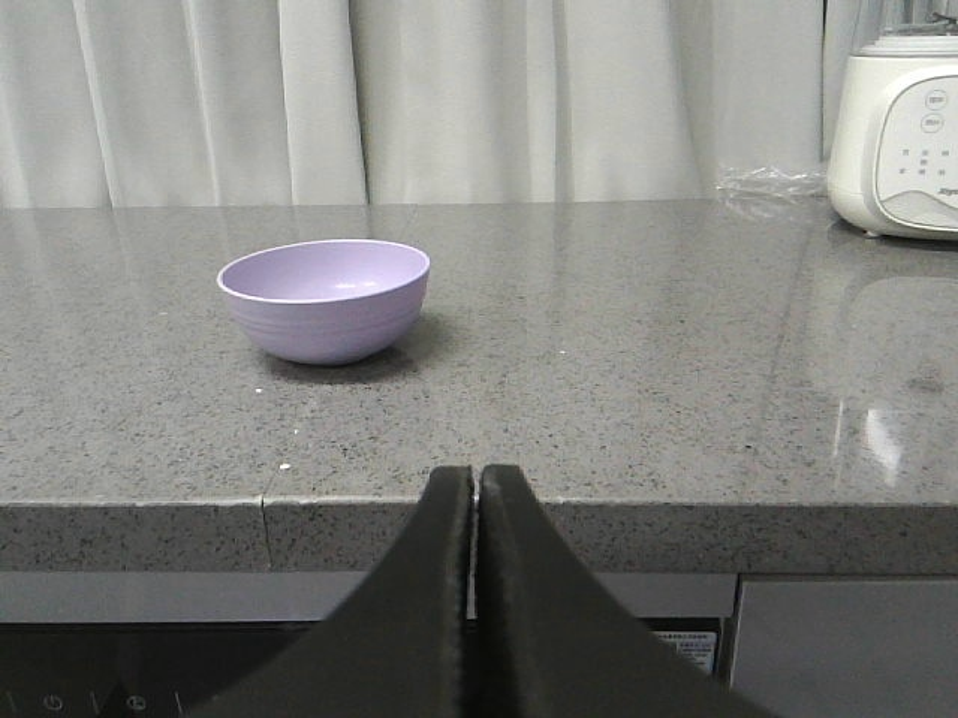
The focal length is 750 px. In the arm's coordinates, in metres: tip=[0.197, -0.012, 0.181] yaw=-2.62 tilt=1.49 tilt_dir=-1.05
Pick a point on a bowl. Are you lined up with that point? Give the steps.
Bowl: pixel (331, 302)
Spot straight below the gripper: below the picture
Gap right in the picture ~ -0.081 m
Gap up in the picture ~ 0.291 m
Picture right, in the arm's axes = (cos(yaw), sin(yaw)) = (cos(-2.62), sin(-2.62)) = (-0.867, -0.498)
Picture up, in the arm's axes = (-sin(yaw), cos(yaw)) = (0.498, -0.867)
Move = gap right * picture right + gap up * picture up = -0.081 * (-0.867, -0.498) + 0.291 * (0.498, -0.867) = (0.215, -0.212) m
Goal = tip + move = (0.197, -0.012) + (0.215, -0.212) = (0.412, -0.224) m
Distance to move = sqrt(0.215**2 + (-0.212)**2) = 0.302 m
Lined up (within 0.02 m)? 0.302 >= 0.02, so no
